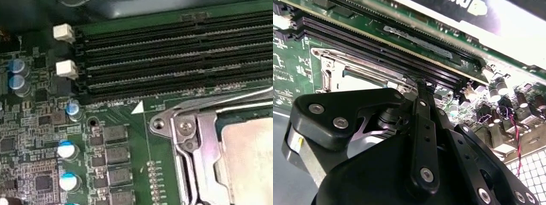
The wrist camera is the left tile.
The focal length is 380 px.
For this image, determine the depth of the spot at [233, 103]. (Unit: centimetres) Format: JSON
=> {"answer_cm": 18.3}
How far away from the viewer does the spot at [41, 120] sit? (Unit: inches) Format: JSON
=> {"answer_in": 7.4}
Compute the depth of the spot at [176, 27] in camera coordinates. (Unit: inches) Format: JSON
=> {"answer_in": 7.8}
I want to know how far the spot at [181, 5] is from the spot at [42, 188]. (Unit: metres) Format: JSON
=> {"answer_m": 0.119}
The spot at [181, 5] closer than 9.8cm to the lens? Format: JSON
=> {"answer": false}
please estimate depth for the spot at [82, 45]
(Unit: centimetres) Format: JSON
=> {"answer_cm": 18.8}
